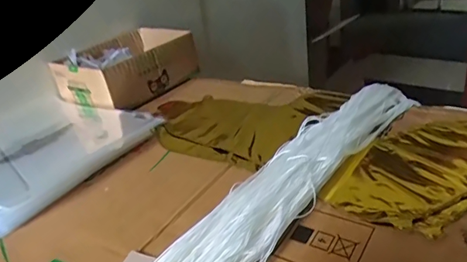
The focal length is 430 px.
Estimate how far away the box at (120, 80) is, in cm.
68.4
